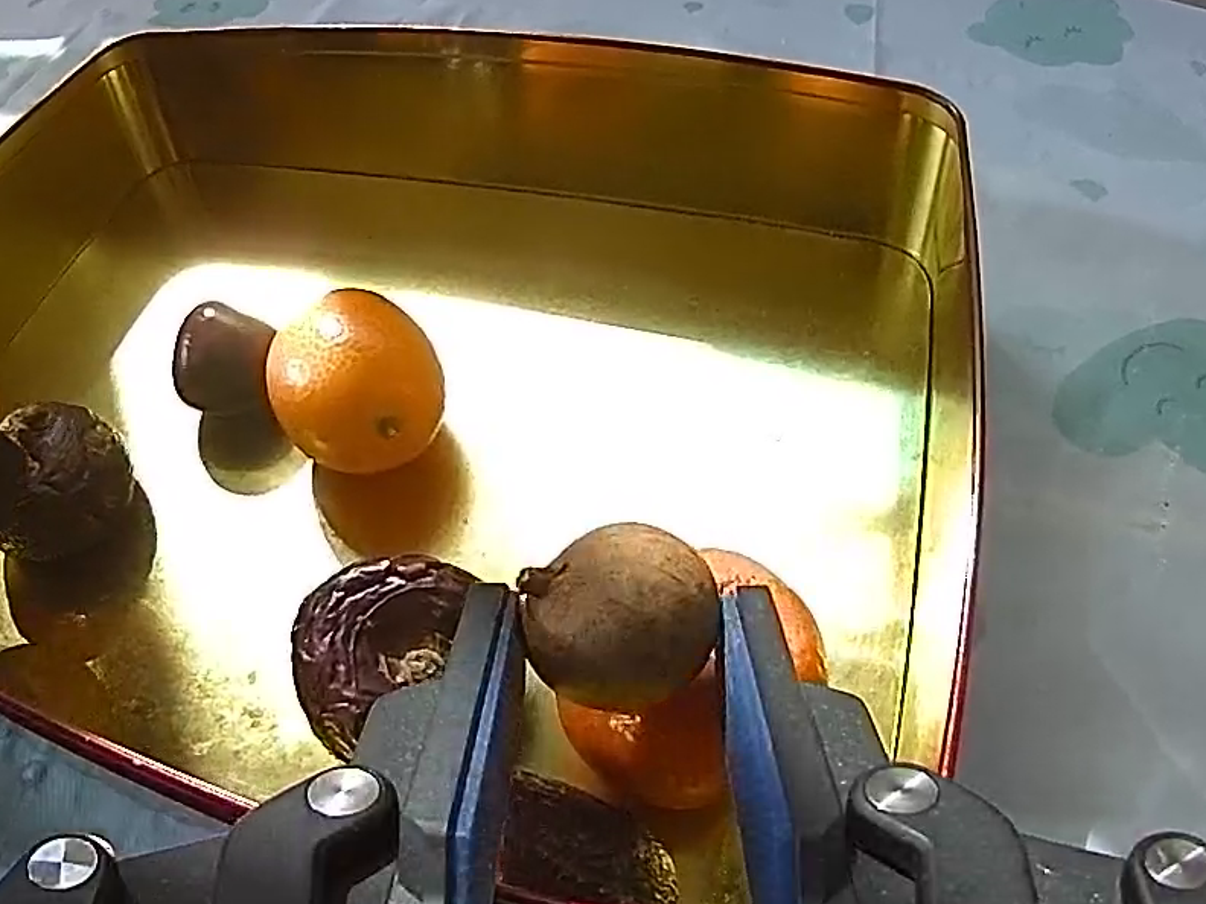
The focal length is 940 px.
Which is the narrower of the two in the real world, the large orange at (355, 375) or the brown fruit at (625, 615)?
[a] the brown fruit
[b] the large orange
a
In the wrist camera's frame, what's the left/right, up/down and forward/back translation from the brown fruit at (625, 615) to the gold tin tray at (693, 285)?
[a] right 18 mm, down 50 mm and forward 118 mm
[b] right 18 mm, up 50 mm and forward 118 mm
b
Benchmarked against the large orange at (355, 375), is the brown fruit at (625, 615) farther or closer from the viewer's standpoint?
[a] farther
[b] closer
b
